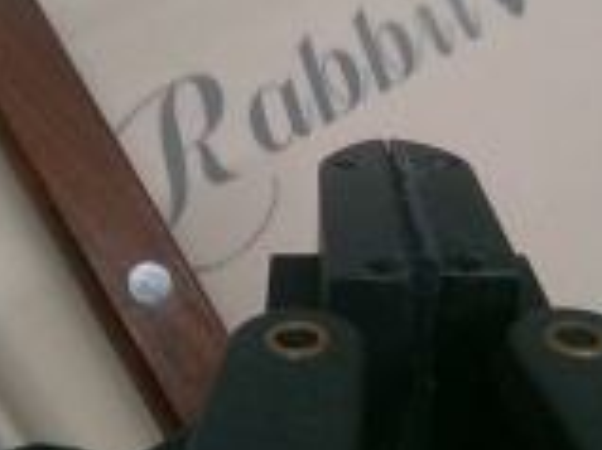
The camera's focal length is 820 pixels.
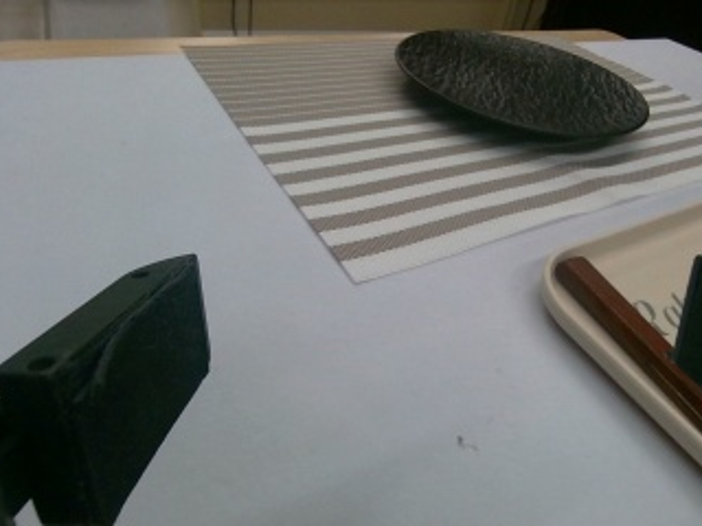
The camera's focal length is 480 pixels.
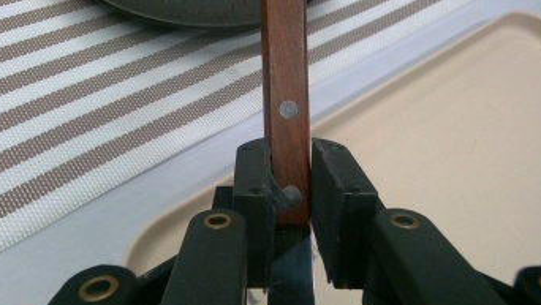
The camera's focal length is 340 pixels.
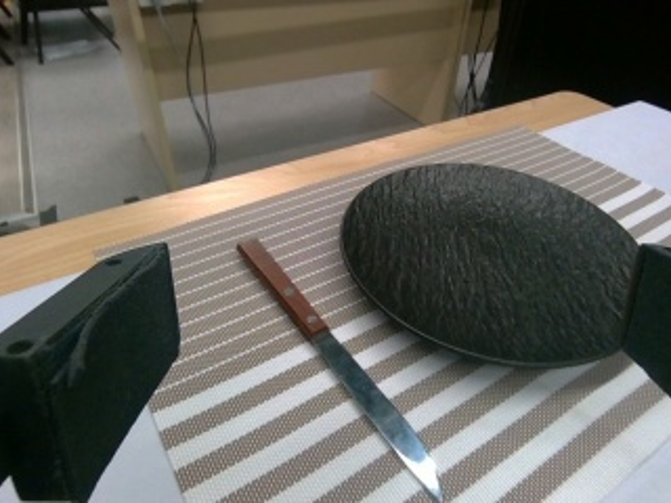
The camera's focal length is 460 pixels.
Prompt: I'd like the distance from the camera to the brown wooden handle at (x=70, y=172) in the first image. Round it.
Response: Somewhere near 12 cm.

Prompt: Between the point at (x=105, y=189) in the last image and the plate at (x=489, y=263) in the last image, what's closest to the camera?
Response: Looks like the plate at (x=489, y=263) in the last image.

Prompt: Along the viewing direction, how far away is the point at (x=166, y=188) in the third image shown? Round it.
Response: Roughly 17 cm from the viewpoint.

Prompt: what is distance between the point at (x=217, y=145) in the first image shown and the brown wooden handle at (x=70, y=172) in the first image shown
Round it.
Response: Somewhere around 3 cm.

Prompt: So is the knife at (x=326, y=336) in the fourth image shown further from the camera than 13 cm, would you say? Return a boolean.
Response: True

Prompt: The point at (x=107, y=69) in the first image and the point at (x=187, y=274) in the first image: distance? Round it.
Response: Estimated: 4 cm.

